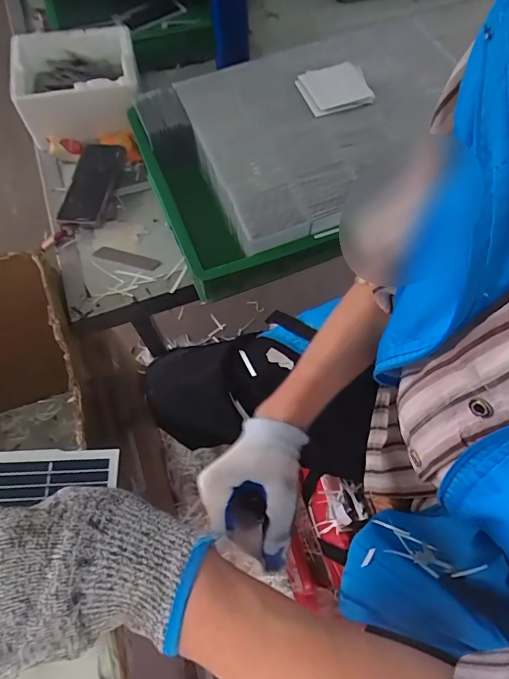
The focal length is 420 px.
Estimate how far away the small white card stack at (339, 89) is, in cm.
64.3
